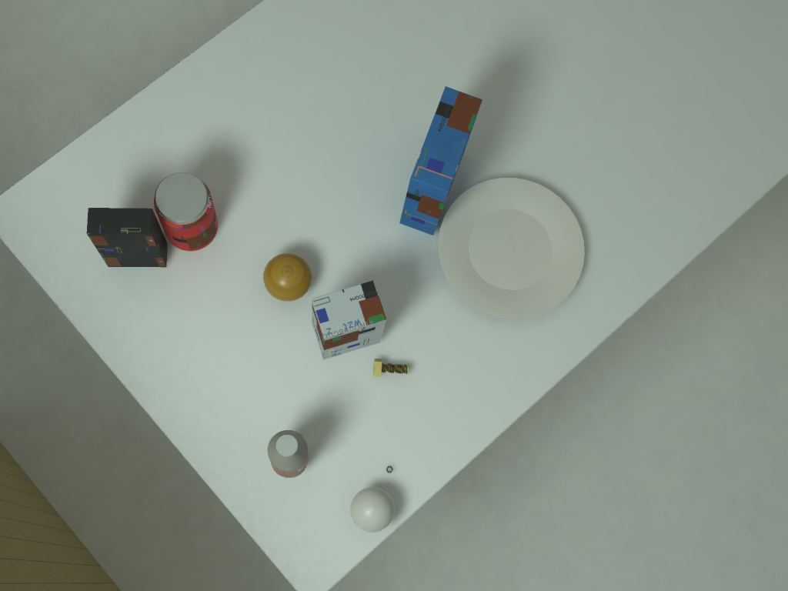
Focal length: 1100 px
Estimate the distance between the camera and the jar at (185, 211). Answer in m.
1.64m
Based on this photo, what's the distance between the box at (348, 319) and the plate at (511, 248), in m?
0.35m
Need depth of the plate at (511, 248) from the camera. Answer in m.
1.80m
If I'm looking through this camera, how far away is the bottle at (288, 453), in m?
1.52m
